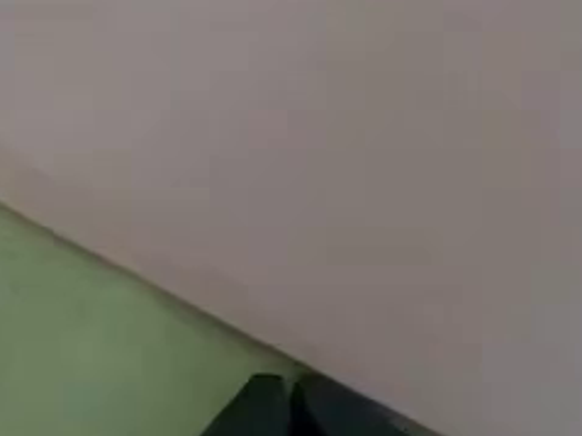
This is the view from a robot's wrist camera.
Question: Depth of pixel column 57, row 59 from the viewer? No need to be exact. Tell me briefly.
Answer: 12 cm, roughly.

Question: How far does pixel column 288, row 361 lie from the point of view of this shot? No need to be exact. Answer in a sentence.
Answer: The camera is 11 cm from pixel column 288, row 361.

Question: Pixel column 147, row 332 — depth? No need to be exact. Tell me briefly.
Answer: 11 cm from the camera.

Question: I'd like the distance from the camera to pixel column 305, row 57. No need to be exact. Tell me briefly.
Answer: Looks like 12 cm.

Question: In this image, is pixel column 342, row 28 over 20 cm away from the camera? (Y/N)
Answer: N

